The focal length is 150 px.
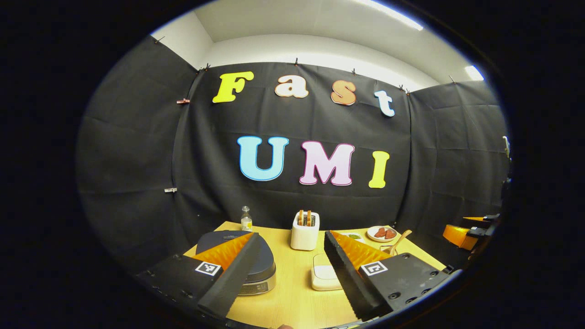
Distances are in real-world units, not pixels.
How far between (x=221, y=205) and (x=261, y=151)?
18.95 inches

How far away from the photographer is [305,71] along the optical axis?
921mm

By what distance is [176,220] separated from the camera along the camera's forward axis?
73.9 centimetres

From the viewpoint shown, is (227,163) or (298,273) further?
(227,163)

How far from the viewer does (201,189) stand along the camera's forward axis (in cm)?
84.3

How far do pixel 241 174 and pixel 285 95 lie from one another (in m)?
0.673

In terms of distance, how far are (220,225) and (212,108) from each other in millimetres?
947

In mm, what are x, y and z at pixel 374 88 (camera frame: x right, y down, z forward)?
(640, -696, 846)

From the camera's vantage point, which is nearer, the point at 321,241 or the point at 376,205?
the point at 321,241

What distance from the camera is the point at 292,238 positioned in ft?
1.971

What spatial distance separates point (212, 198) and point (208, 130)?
534 mm

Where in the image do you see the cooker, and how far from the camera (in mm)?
[260, 269], 285 mm

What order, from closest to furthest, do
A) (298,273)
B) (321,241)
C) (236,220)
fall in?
(298,273)
(321,241)
(236,220)

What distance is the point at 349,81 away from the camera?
0.883 m

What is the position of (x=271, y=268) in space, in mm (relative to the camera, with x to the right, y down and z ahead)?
(-57, 318, 308)

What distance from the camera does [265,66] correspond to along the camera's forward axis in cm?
91.6

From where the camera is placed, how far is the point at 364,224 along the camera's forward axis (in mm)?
852

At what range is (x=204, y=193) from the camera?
0.845 meters
